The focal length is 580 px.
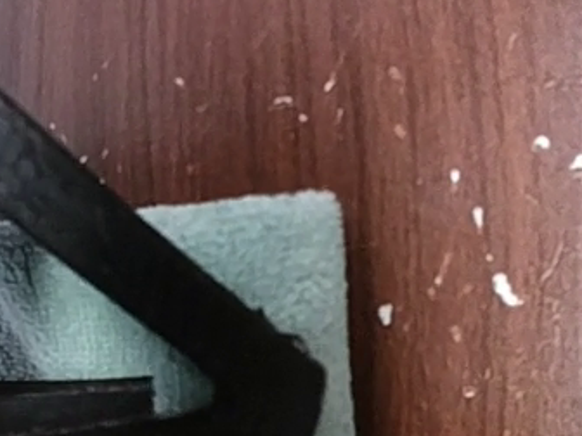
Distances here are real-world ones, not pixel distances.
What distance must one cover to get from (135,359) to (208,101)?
5.4 cm

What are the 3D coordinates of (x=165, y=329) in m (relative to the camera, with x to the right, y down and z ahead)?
(-0.015, 0.013, 0.067)

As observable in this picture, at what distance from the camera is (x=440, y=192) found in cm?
9.7

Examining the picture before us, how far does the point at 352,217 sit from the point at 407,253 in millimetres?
12

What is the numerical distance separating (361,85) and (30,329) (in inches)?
3.45

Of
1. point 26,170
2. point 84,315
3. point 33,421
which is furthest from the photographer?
point 84,315

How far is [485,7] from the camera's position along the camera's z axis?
9.7 centimetres

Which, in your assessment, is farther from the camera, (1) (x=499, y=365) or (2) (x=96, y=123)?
(2) (x=96, y=123)

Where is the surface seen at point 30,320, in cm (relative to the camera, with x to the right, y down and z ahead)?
(-5.8, 2.2, 12.0)

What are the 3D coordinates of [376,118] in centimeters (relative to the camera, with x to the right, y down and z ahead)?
(1.5, -1.8, 10.3)

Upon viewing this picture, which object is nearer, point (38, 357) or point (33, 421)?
point (33, 421)

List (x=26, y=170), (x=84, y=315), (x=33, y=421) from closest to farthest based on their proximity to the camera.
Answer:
(x=26, y=170) → (x=33, y=421) → (x=84, y=315)

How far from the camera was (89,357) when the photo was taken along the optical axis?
0.12m

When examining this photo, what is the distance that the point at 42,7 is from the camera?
141mm

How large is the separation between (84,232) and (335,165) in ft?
0.18

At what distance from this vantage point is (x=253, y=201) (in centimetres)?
9.9

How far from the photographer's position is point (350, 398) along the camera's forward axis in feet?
0.32

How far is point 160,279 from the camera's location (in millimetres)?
66

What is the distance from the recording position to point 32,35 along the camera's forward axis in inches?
5.57

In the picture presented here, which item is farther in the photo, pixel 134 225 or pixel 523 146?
pixel 523 146

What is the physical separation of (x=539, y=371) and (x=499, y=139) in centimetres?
3.9

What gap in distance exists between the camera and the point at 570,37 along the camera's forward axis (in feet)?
0.30
